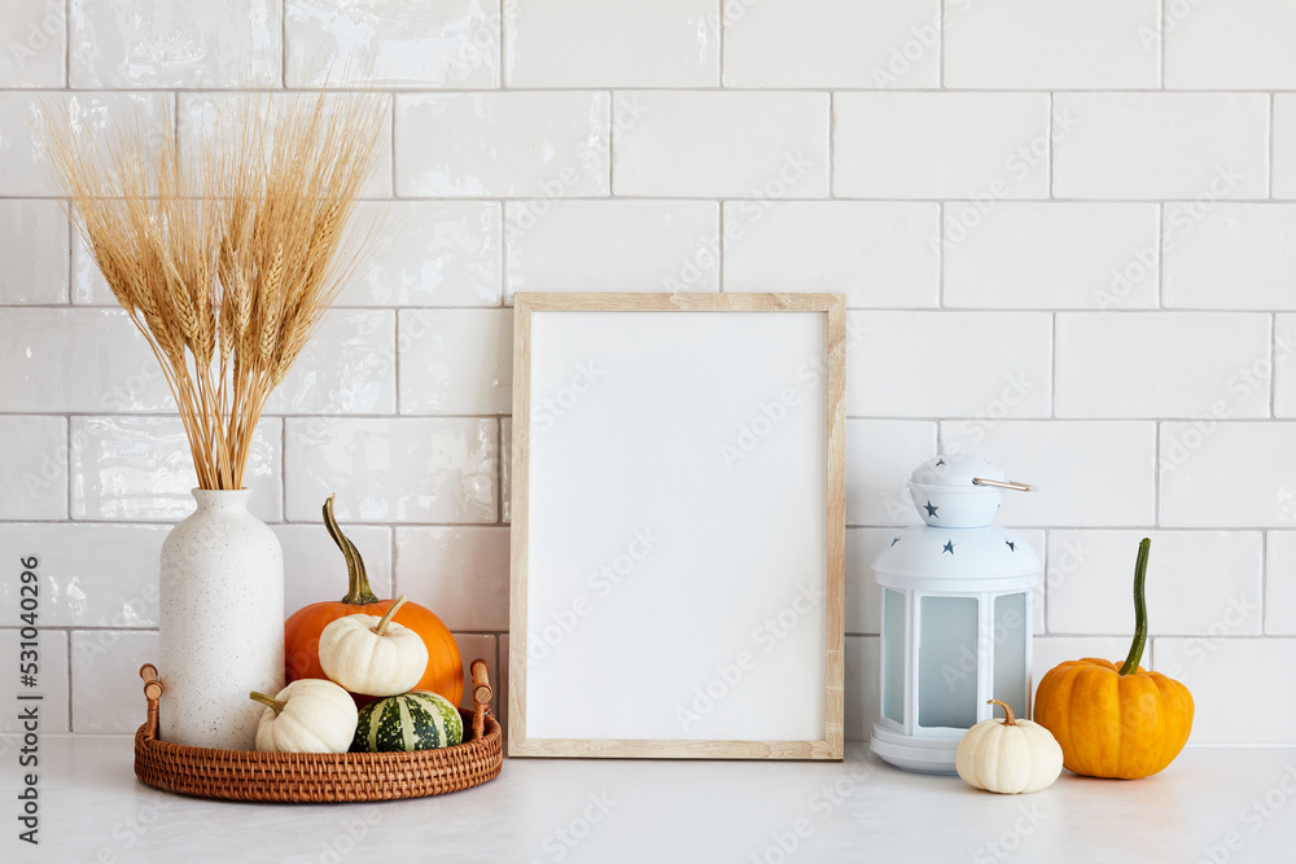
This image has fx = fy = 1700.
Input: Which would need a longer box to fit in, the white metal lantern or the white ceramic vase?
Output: The white metal lantern.
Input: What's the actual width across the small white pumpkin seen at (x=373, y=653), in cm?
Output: 7.1 cm.
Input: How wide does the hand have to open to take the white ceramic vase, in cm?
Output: 8.1 cm.
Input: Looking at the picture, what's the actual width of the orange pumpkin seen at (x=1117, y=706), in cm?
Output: 10.6 cm.
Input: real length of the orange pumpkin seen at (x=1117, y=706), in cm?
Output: 16.3 cm.
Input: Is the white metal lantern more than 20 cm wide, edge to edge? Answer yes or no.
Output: No.
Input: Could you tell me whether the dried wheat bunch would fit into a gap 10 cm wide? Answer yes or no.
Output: No.
